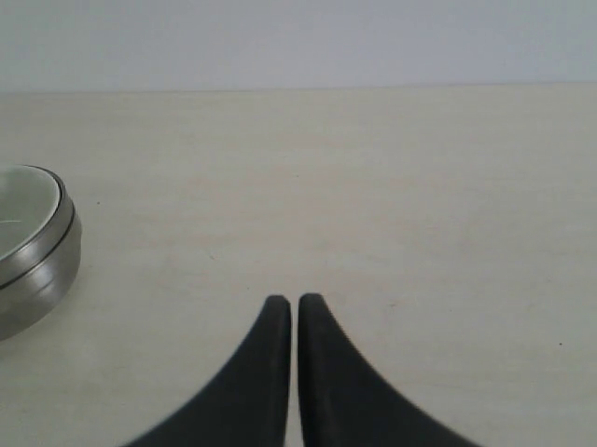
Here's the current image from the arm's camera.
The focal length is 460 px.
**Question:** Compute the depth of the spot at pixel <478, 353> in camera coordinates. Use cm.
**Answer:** The camera is 30.7 cm from the spot at pixel <478, 353>.

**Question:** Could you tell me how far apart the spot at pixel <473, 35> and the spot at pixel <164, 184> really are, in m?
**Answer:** ~0.452 m

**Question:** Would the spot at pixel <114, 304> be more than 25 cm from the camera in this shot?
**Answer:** Yes.

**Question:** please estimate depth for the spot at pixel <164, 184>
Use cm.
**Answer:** 48.7 cm.

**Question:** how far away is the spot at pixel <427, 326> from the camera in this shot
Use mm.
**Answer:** 326 mm.

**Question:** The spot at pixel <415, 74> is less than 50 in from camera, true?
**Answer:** Yes.

